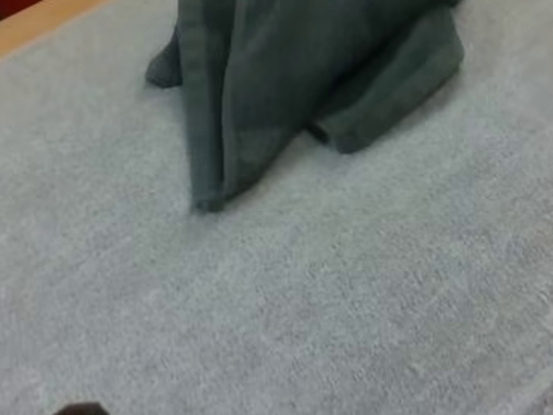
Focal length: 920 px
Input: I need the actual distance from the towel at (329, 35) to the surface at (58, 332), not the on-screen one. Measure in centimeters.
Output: 24.1cm
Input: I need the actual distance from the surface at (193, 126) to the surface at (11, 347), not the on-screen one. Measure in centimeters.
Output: 17.0cm
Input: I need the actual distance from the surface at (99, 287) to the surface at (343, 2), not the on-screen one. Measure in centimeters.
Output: 23.2cm
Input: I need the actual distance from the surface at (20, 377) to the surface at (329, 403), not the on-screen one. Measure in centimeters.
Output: 15.6cm
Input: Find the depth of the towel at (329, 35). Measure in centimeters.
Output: 57.7cm
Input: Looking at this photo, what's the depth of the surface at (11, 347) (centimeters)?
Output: 49.1cm
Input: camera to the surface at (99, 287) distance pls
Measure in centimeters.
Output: 51.3cm
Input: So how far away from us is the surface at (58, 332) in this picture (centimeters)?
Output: 49.5cm
